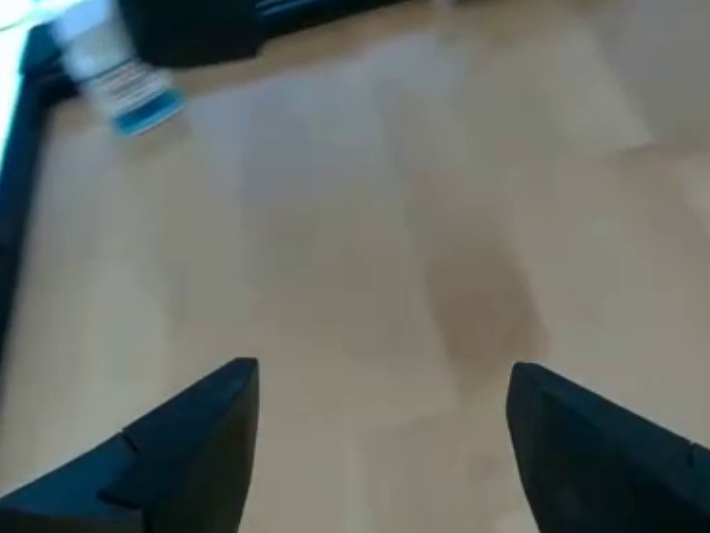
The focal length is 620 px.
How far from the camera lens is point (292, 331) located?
318 millimetres

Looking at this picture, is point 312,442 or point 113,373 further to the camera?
point 113,373

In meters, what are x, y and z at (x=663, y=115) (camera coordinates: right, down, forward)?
(0.171, -0.084, 0.351)

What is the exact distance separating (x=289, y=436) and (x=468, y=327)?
100 millimetres

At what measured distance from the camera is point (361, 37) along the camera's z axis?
44.7 centimetres

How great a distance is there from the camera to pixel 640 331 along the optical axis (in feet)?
0.928

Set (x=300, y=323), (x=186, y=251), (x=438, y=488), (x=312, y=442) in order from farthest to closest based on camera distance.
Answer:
1. (x=186, y=251)
2. (x=300, y=323)
3. (x=312, y=442)
4. (x=438, y=488)

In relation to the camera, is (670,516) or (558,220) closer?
(670,516)

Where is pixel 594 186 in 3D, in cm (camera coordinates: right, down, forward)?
(12.6, -4.2, 33.3)

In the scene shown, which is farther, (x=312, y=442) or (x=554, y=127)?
(x=554, y=127)

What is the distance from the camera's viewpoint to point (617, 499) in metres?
0.074

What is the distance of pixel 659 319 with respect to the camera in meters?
0.284

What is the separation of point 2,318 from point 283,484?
8.14 inches

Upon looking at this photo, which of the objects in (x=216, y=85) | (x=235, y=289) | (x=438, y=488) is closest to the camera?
(x=438, y=488)

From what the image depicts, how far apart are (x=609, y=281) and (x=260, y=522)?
0.197 metres

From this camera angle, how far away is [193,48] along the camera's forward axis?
26.9 cm

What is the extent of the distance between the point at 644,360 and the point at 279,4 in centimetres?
35.5

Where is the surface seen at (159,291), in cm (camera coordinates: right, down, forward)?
(-11.2, 1.4, 35.0)

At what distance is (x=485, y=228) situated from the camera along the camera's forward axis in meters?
0.331

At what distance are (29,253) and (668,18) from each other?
43.0 cm

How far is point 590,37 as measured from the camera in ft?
1.305

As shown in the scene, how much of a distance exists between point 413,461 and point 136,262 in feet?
0.670

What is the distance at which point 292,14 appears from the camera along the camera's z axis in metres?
0.459
